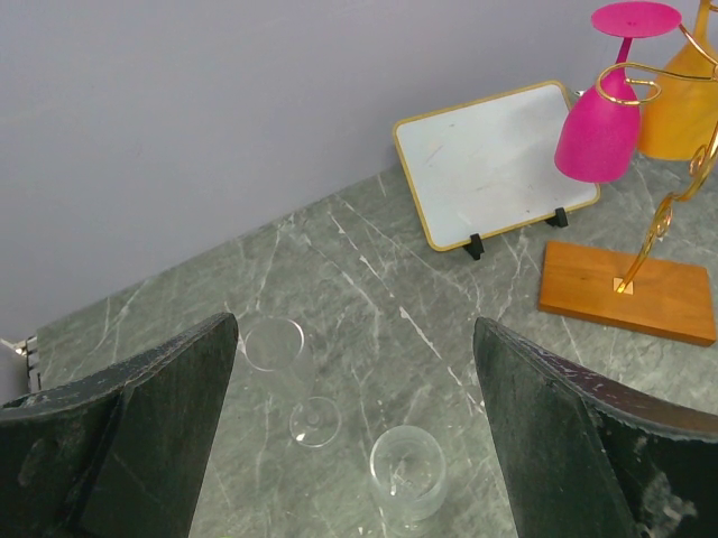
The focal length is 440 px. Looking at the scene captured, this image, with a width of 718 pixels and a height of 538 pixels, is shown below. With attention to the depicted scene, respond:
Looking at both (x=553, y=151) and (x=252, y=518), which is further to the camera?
(x=553, y=151)

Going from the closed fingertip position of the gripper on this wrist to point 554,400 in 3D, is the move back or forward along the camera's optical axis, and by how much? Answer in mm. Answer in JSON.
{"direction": "back", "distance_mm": 59}

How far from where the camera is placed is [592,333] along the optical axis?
1.917 feet

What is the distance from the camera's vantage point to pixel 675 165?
2.503ft

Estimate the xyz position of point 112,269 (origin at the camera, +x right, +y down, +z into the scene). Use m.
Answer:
(-0.383, -0.004, 0.681)

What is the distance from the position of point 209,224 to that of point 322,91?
0.28 meters

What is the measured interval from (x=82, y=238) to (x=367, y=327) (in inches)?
16.78

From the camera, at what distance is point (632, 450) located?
6.4 centimetres

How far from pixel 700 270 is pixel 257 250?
65.9cm

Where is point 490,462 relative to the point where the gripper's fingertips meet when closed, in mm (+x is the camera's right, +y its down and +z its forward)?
(151, 200, 352)

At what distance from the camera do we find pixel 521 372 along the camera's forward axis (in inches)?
4.28

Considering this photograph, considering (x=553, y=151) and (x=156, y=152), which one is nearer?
(x=156, y=152)

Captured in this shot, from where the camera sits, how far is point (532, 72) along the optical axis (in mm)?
836

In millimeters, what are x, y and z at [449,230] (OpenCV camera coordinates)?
(138, -63, 666)

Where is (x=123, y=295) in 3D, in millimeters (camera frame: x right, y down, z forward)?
(-378, 38, 705)

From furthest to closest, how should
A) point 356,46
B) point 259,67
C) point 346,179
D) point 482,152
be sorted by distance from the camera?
point 346,179 > point 482,152 > point 356,46 > point 259,67

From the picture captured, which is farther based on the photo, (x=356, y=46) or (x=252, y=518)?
(x=356, y=46)

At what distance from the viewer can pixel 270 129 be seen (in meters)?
0.65

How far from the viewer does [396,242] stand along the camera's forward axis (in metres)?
0.72

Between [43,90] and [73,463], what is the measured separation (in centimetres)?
56.5

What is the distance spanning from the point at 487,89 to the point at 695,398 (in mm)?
594

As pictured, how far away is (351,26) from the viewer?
0.60m

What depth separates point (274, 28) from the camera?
0.56 meters

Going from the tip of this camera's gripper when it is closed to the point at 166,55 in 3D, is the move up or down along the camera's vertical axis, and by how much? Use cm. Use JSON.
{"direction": "up", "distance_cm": 27.7}

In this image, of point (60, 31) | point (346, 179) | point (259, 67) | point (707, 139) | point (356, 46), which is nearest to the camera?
point (60, 31)

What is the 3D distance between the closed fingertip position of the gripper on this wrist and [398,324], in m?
0.48

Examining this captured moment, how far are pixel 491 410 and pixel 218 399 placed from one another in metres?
0.08
